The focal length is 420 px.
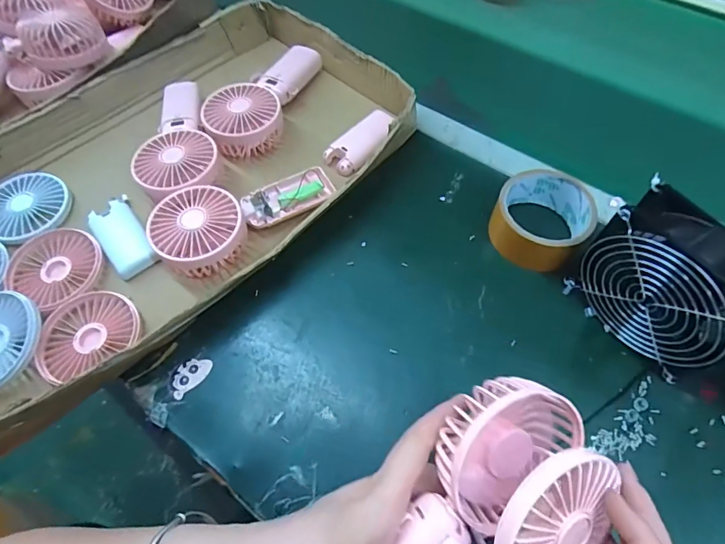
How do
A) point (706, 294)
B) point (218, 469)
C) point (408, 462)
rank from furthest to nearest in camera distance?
point (218, 469) > point (706, 294) > point (408, 462)

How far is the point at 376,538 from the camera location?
21.4 centimetres

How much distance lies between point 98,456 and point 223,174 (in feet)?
3.045

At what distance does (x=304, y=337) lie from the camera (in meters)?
0.388

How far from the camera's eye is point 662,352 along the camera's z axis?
13.29 inches

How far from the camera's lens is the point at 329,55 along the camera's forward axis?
525mm

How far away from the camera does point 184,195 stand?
0.412 meters

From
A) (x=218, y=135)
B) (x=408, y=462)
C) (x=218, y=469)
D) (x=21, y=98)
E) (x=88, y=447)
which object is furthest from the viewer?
(x=88, y=447)

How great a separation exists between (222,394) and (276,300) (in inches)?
3.76

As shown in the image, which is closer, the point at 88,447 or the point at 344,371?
the point at 344,371

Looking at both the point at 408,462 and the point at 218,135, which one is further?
the point at 218,135

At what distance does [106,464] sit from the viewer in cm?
102.9

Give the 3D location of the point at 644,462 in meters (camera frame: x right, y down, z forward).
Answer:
(0.217, 0.147, 0.325)

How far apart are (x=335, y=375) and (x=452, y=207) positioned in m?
0.216

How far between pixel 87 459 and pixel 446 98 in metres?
1.157

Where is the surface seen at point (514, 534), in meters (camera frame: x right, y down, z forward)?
(0.076, 0.132, 0.213)

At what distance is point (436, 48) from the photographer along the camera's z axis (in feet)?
2.661

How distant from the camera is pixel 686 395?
0.348 m

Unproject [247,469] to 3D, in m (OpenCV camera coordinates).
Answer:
(-0.091, 0.156, 0.335)

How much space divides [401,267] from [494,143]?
192 mm

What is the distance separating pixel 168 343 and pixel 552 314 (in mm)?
351

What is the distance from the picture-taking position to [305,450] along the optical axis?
1.123 feet

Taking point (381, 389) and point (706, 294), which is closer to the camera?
point (706, 294)
